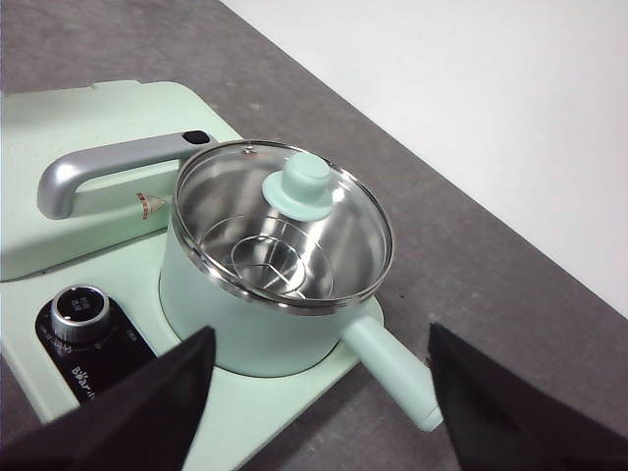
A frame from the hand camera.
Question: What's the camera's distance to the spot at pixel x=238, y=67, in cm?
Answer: 74.8

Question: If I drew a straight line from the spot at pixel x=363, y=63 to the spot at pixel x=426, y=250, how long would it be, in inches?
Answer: 14.7

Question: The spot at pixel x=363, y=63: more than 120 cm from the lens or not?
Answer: Nope.

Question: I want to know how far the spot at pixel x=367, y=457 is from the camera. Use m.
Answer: 0.356

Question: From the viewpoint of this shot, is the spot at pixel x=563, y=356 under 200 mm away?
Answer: Nope.

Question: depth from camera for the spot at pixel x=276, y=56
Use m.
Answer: 0.831

